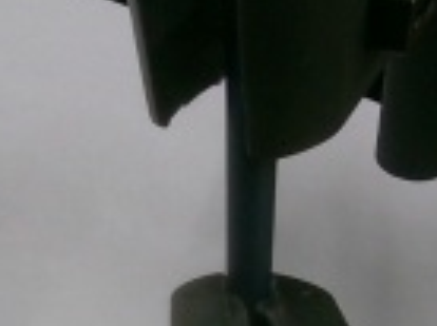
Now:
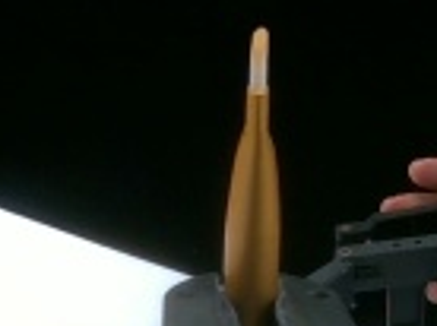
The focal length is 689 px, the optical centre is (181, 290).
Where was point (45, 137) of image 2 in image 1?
out of view
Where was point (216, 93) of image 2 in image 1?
out of view
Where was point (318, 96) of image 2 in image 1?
out of view
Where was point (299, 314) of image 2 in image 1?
on the gripper
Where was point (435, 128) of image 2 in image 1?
out of view
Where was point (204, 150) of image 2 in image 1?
out of view
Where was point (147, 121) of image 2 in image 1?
out of view
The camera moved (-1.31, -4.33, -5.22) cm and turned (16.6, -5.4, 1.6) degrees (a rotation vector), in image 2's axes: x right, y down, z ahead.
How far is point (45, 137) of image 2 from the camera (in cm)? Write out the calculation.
Match in image 1: out of view, so can't triangulate
Depth by eye ≈ 127.5 cm
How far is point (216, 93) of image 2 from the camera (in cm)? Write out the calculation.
Match in image 1: out of view, so can't triangulate
Depth by eye ≈ 113.7 cm
